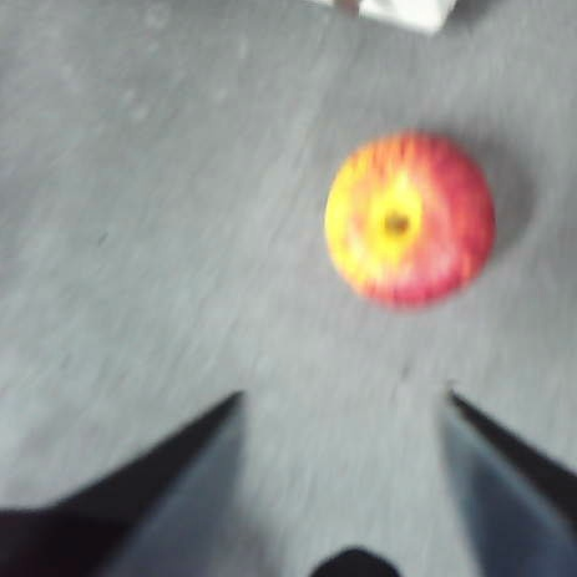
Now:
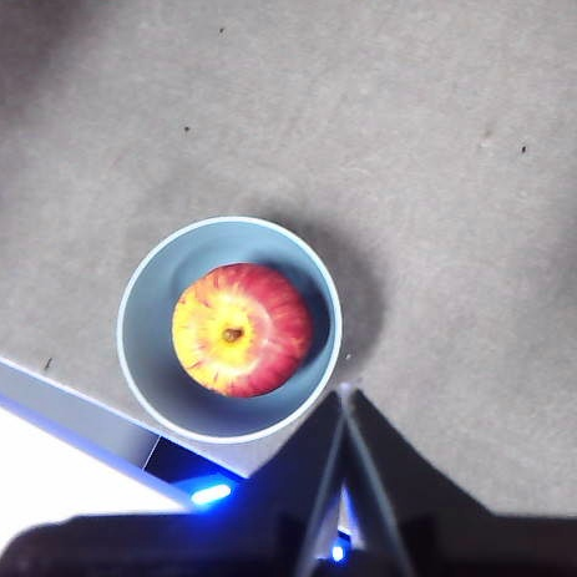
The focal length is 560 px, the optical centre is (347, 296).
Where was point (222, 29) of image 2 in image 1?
[103, 236]
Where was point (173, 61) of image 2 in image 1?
[52, 277]
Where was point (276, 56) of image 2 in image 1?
[160, 270]
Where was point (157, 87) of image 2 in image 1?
[37, 309]
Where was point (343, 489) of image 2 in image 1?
on the gripper
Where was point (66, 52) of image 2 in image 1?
out of view
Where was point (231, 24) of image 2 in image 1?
[111, 231]
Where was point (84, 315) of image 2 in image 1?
out of view
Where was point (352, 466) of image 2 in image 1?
on the gripper
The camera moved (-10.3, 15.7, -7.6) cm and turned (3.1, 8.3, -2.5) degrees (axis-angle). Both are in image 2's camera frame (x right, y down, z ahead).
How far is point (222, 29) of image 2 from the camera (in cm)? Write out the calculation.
Match in image 1: (103, 236)
Lens distortion: small
With the camera's turn undone = (103, 236) rotated by (-3.1, -8.3, 2.5) degrees = (3, 250)
Disparity in y = 250 - 29 = 221 px
Pixels from centre = 250 - 296 = -46 px
Depth = (focal length * move down - pixels from centre * move ahead) / disparity = (560 * 15.7 - (-46) * (-7.6)) / 221 = (8792 - 349.6) / 221 = 8442.4 / 221 = 38.2 cm
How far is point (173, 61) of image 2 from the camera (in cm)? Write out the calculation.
Match in image 1: (52, 277)
Lens distortion: small
With the camera's turn undone = (52, 277) rotated by (-3.1, -8.3, 2.5) degrees = (-60, 291)
Disparity in x = -60 - 173 = -233 px
Pixels from centre = -60 - 347 = -407 px
Depth = (focal length * move right - pixels from centre * move ahead) / disparity = (560 * (-10.3) - (-407) * (-7.6)) / (-233) = (-5768 - 3093.2) / (-233) = -8861.2 / (-233) = 38.0 cm
